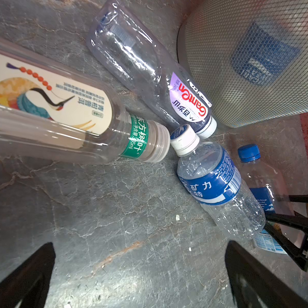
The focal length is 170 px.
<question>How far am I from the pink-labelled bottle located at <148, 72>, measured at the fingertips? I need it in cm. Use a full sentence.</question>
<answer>Right now, the pink-labelled bottle located at <148, 72> is 15.1 cm from the gripper tips.</answer>
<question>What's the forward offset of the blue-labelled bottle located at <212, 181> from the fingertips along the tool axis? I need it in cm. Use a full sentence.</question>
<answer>Along where the gripper points, the separation between its tips and the blue-labelled bottle located at <212, 181> is 9.9 cm.</answer>
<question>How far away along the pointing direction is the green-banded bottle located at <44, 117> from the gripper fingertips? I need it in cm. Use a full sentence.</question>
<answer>Depth-wise, along the approach, the green-banded bottle located at <44, 117> lies in front of the fingers by 3.9 cm.</answer>
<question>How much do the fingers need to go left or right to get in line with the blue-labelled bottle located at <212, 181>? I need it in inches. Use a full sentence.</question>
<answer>The side offset from the fingertips to the blue-labelled bottle located at <212, 181> works out to 3.3 in right.</answer>
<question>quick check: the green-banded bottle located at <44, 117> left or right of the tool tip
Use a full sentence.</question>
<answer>The side of the gripper that the green-banded bottle located at <44, 117> is on is the left.</answer>
